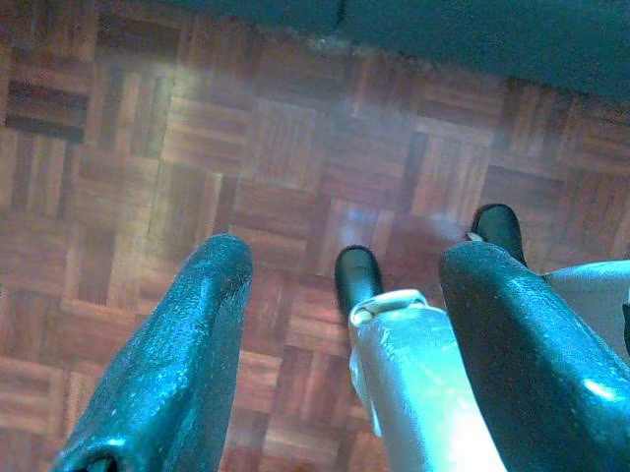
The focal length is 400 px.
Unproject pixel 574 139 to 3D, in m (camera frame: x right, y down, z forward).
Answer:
(0.419, -0.153, 0.631)

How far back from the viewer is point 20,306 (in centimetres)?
65.7

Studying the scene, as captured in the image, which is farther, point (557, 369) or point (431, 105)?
point (431, 105)

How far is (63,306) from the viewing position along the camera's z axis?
0.655 metres

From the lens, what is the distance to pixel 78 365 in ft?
2.176

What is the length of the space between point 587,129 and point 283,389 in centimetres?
65.6

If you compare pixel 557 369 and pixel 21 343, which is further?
pixel 21 343

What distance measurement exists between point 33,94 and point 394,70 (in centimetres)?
57.5

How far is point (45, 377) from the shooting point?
2.174 ft

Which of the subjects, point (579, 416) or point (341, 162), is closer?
point (579, 416)

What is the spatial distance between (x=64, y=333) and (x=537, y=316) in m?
0.765

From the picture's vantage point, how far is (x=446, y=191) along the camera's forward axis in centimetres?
64.0

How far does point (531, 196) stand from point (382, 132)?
0.265 m

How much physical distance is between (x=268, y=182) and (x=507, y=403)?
588mm

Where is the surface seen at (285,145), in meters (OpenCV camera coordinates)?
(-0.047, -0.142, 0.632)

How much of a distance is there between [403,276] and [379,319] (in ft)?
1.305

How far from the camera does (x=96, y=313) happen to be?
2.147 ft

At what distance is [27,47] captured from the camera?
0.619m

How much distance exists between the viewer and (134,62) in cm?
62.0

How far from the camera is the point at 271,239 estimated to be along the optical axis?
25.42 inches

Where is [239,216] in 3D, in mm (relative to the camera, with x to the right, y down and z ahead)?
(-123, -28, 643)
